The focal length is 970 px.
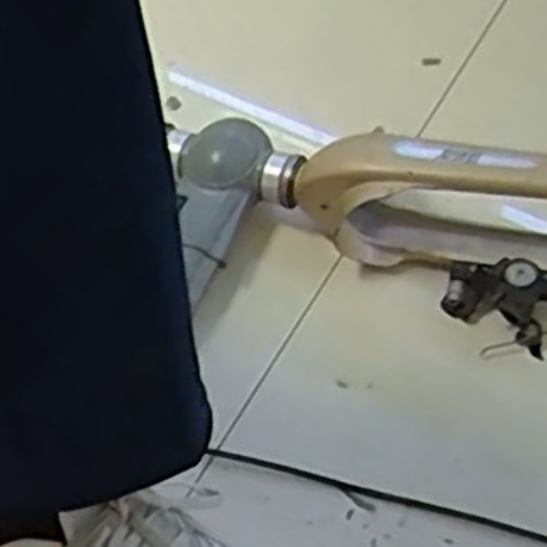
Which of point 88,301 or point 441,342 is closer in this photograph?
point 88,301

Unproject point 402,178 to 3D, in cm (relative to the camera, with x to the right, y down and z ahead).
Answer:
(8.6, -6.3, 65.8)

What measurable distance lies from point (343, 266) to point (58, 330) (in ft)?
1.074

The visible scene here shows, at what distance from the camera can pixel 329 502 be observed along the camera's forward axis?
0.623 metres

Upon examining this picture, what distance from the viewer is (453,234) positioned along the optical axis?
73.2 cm

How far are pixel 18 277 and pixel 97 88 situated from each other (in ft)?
0.336

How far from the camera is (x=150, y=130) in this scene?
14.58 inches

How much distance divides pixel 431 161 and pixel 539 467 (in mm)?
213

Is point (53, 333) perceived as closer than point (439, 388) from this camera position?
Yes

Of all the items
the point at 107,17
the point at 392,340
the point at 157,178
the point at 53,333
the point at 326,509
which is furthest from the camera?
the point at 392,340

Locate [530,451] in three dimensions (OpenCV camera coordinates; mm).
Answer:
(170, 117, 643)

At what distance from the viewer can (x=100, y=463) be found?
0.461 meters

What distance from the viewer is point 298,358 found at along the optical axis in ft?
2.284

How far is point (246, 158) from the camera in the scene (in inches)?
28.70

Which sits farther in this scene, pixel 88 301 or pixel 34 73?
pixel 88 301

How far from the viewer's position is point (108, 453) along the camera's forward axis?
0.458m

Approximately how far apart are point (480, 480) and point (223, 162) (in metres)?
0.297

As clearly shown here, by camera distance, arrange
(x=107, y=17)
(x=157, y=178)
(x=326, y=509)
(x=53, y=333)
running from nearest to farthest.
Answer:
(x=107, y=17)
(x=157, y=178)
(x=53, y=333)
(x=326, y=509)

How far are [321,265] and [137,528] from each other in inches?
11.73

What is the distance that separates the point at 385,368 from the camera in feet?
2.212

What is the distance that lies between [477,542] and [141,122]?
1.232 feet

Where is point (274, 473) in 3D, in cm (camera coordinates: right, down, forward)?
(0.1, 13.2, 63.4)

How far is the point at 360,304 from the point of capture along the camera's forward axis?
0.711 metres
